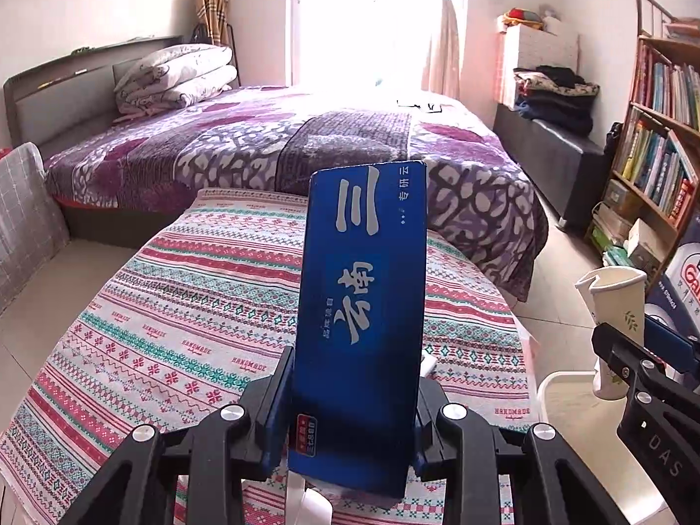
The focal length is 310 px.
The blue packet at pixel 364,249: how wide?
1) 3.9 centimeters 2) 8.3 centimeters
1
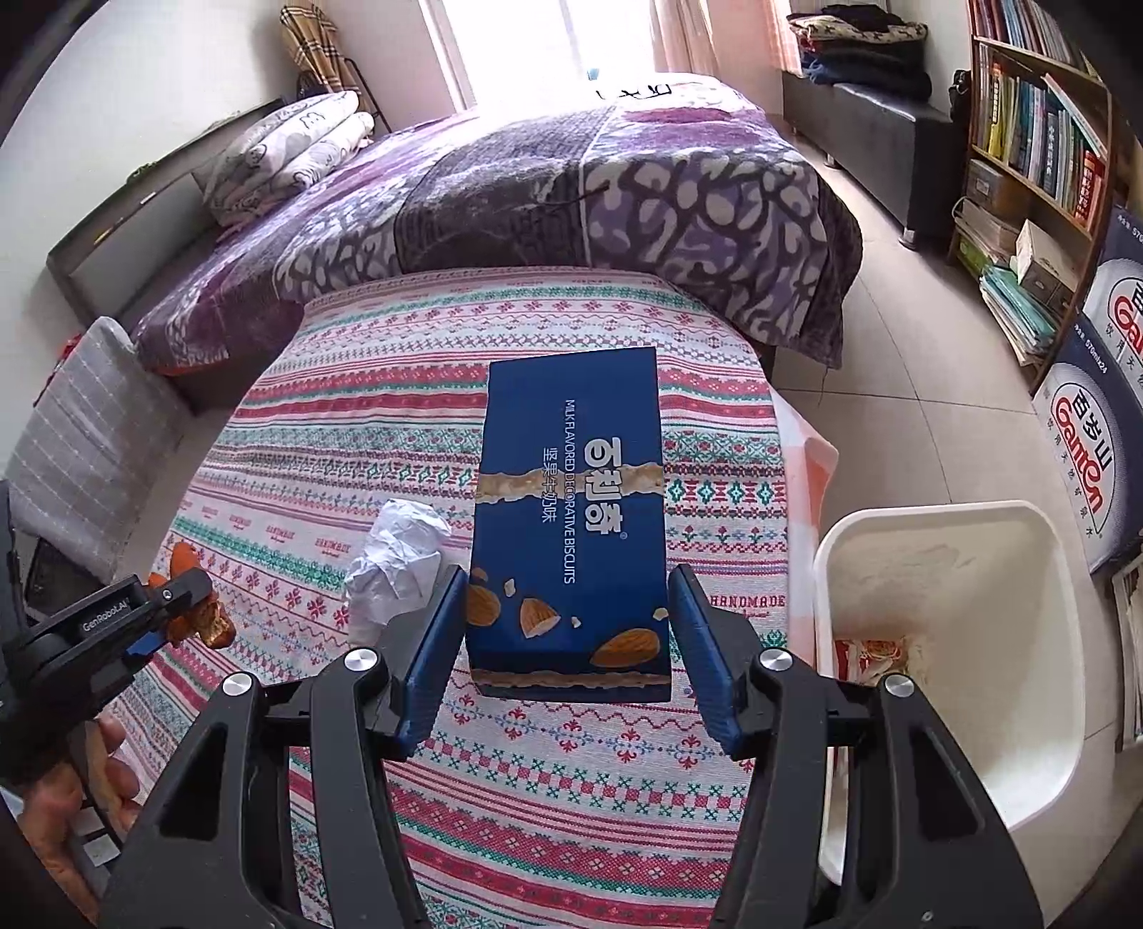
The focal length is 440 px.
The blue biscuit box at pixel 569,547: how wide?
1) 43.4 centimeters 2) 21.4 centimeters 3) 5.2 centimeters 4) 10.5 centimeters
3
